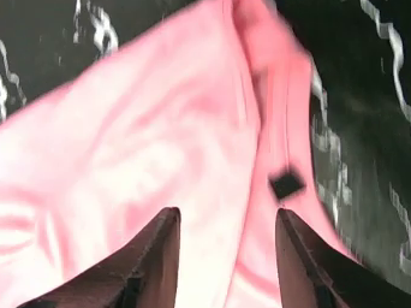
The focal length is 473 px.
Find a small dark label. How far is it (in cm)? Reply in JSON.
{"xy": [286, 184], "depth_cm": 26.2}
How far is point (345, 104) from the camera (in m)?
0.240
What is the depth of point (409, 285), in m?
0.258
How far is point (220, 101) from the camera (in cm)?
25.9
